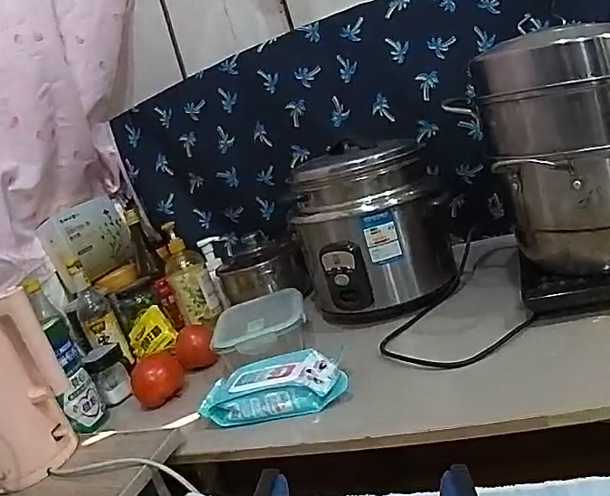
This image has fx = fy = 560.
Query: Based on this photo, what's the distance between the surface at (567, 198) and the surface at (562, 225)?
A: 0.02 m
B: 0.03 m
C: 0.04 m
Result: C
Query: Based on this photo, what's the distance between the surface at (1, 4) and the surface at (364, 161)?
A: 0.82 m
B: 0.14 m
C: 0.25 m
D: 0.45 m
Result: A
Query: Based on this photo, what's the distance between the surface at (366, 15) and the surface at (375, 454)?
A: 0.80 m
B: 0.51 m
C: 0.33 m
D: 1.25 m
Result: A
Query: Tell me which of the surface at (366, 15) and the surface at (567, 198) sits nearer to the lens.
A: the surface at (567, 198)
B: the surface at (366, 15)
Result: A
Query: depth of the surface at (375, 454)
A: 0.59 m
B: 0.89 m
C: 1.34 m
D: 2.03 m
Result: A
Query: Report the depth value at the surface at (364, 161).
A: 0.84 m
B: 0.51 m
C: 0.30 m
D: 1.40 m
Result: A
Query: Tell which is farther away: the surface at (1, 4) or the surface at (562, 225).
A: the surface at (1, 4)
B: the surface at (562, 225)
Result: A
